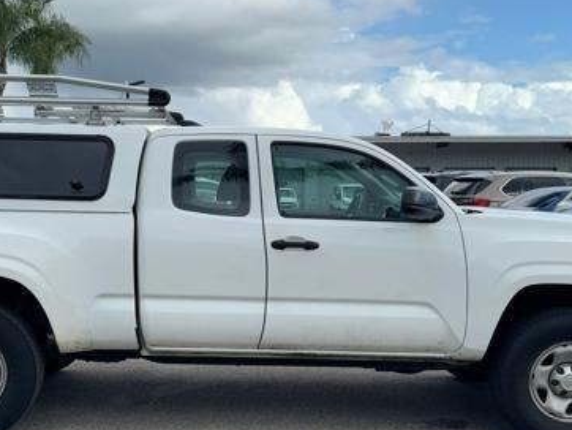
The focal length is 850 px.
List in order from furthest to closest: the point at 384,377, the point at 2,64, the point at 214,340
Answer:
1. the point at 2,64
2. the point at 384,377
3. the point at 214,340

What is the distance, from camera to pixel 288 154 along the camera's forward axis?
5298mm

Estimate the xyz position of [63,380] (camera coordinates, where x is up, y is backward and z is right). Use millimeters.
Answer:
(-1331, -6694, -1789)

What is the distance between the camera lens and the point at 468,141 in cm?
4096

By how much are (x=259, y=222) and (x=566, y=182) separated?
53.4ft

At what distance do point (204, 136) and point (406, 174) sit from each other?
50.2 inches

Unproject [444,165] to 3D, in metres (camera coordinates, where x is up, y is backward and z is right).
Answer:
(2.48, -43.33, 7.91)

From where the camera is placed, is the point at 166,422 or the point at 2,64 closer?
the point at 166,422

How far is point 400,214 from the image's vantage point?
17.0 feet

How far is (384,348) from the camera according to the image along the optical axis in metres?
5.18

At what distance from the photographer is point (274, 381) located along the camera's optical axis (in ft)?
22.3

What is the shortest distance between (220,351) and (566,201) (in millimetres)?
8967

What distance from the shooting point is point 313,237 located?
5095 mm

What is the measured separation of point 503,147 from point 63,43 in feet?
87.0

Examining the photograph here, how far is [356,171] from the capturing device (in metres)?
5.31

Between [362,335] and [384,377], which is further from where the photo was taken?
[384,377]

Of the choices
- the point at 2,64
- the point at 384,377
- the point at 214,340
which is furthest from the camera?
the point at 2,64

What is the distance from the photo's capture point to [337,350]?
5160mm

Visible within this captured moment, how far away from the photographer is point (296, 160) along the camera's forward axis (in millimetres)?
5296

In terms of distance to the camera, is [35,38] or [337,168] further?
[35,38]

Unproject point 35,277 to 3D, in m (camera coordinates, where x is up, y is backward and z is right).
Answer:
(-0.37, -4.94, -1.49)

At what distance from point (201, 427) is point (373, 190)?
191cm

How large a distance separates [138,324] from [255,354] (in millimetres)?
741
